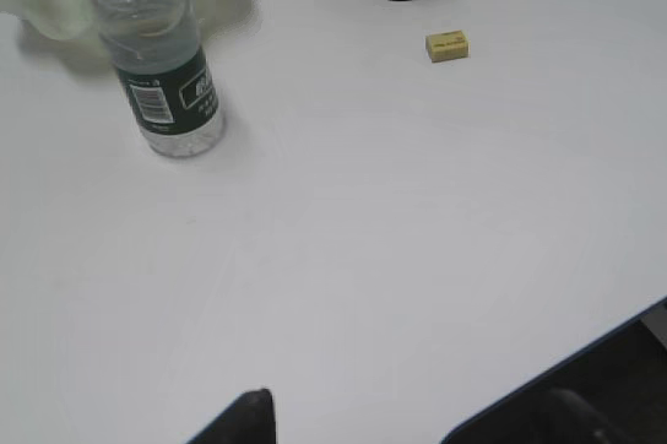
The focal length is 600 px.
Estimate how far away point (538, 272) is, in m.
0.389
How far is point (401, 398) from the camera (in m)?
0.341
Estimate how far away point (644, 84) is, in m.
0.489
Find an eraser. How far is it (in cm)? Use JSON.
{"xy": [446, 45], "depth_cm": 49.5}
